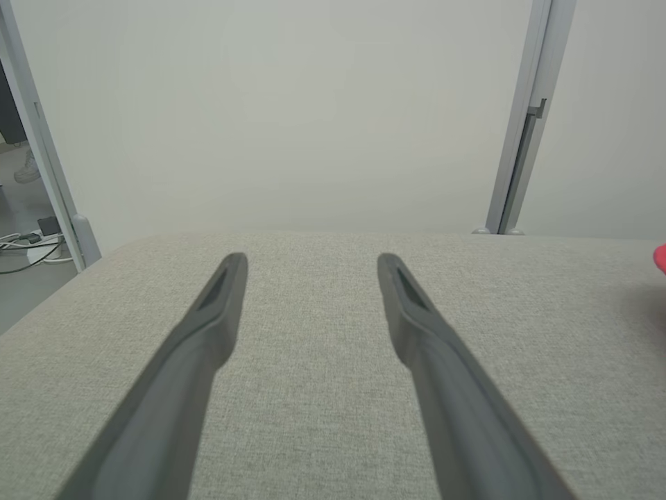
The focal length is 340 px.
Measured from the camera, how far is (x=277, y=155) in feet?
2.318

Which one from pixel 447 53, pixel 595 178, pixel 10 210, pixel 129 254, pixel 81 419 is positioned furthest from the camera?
pixel 10 210

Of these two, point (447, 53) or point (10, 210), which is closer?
point (447, 53)

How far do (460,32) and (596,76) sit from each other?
0.254 m

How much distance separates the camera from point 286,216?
2.541ft

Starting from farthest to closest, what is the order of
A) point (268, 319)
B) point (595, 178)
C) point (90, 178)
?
point (90, 178) → point (595, 178) → point (268, 319)

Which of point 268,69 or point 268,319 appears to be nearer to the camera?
point 268,319

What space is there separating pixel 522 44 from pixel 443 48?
13.2cm

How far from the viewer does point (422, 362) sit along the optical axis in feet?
0.237

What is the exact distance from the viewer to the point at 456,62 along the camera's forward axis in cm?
59.4

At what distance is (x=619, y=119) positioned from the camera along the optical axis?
61.4 cm

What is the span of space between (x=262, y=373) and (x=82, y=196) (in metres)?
0.817

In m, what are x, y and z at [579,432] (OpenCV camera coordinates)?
(0.149, 0.110, 0.205)

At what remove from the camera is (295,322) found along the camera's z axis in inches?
11.56

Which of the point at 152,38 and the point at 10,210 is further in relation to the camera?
the point at 10,210

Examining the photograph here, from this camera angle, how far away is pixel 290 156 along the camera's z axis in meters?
0.706

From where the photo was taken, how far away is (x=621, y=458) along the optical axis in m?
0.192

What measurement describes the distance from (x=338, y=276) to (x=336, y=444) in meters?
0.177

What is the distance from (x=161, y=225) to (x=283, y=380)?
70.7 centimetres

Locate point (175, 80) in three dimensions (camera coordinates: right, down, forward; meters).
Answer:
(-0.309, -0.334, 0.649)

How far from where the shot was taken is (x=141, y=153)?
730mm

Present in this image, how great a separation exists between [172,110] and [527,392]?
0.746m

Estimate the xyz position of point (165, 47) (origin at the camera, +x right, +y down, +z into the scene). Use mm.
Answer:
(-318, -385, 619)
